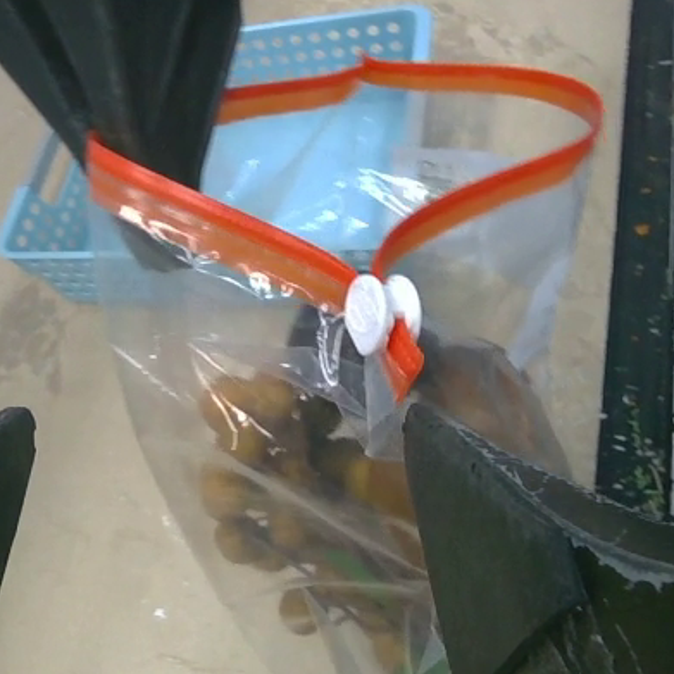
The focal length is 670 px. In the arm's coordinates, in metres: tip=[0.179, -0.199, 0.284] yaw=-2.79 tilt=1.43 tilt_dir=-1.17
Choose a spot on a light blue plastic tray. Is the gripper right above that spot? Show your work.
Light blue plastic tray: at (43, 235)
Spot straight below the gripper: (402, 617)
Error right in the image ≈ -0.228 m
Error up in the image ≈ 0.274 m
Image right, in the arm's axes = (cos(yaw), sin(yaw)) = (cos(-2.79), sin(-2.79)) = (-0.939, -0.344)
Image up, in the arm's axes = (-sin(yaw), cos(yaw)) = (0.344, -0.939)
Move = error right * image right + error up * image up = -0.228 * (-0.939, -0.344) + 0.274 * (0.344, -0.939) = (0.308, -0.179) m
Goal = tip + move = (0.179, -0.199) + (0.308, -0.179) = (0.487, -0.378) m
Distance to move = sqrt(0.308^2 + (-0.179)^2) = 0.356 m
Lined up (within 0.02 m)? 0.356 >= 0.02, so no
